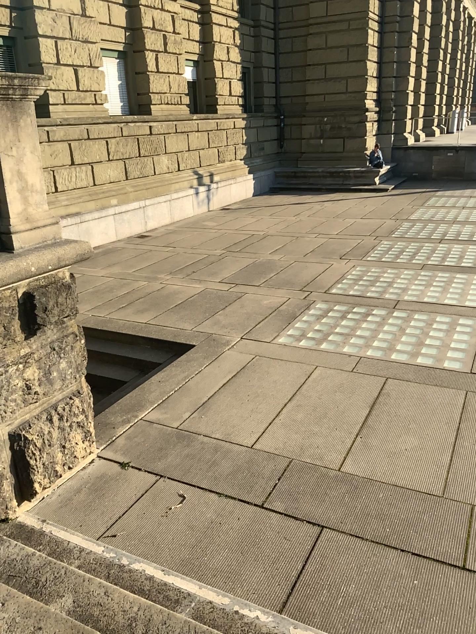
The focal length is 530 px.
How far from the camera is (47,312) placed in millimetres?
3566

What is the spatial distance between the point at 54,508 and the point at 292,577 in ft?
5.60

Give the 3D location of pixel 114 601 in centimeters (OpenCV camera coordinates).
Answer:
(-61, 146, 263)

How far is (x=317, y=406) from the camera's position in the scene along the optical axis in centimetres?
481

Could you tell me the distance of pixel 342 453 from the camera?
415 centimetres

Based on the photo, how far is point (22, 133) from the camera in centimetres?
332

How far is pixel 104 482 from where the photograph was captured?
397 centimetres

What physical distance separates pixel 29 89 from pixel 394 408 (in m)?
3.79

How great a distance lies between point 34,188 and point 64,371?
1.30 meters

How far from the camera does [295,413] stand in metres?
4.73

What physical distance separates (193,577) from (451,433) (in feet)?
7.87

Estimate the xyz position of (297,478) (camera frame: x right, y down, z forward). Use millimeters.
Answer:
(450, 1250, 3916)

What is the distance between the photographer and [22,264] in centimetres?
332

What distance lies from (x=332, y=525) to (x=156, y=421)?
1.96 metres

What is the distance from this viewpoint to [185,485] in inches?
153

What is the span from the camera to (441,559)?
313 centimetres

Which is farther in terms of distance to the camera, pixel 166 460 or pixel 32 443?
pixel 166 460

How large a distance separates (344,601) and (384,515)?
770 mm

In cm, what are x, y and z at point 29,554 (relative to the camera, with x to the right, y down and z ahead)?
(-117, 139, 299)
